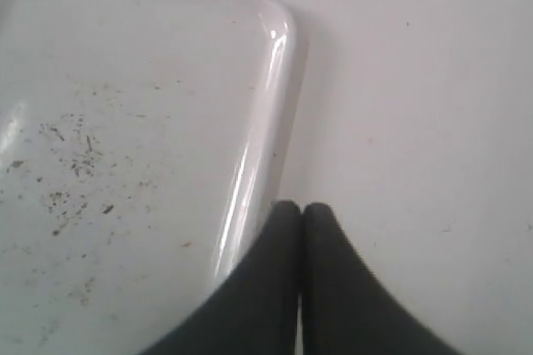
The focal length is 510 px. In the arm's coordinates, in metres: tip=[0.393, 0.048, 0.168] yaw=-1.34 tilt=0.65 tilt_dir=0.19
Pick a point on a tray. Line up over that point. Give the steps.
Tray: pixel (266, 119)
Spot straight below the gripper: (282, 254)
Error right in the picture ≈ -0.012 m
Error up in the picture ≈ 0.075 m
Picture right, in the arm's axes = (cos(yaw), sin(yaw)) = (cos(-1.34), sin(-1.34)) = (0.229, -0.973)
Picture up, in the arm's axes = (-sin(yaw), cos(yaw)) = (0.973, 0.229)
Move = error right · picture right + error up · picture up = -0.012 · (0.229, -0.973) + 0.075 · (0.973, 0.229) = (0.070, 0.029) m
Target = tip + move = (0.393, 0.048) + (0.070, 0.029) = (0.463, 0.077) m
Distance to move = √(0.070² + 0.029²) = 0.076 m
Lined up before moving (within 0.02 m)? 0.076 ≥ 0.02, so no
